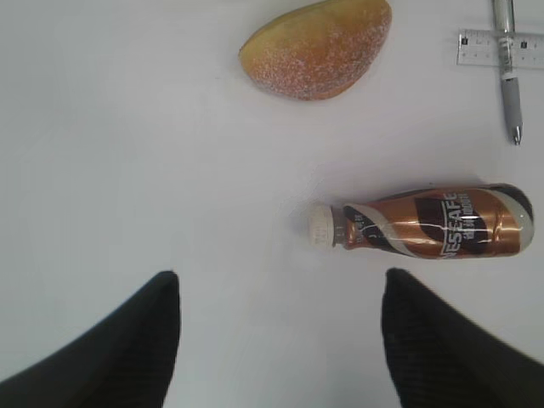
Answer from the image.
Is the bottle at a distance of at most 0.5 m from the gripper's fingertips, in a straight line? yes
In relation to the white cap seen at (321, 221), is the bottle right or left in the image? right
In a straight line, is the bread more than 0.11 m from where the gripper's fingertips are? yes
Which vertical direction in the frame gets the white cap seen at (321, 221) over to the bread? up
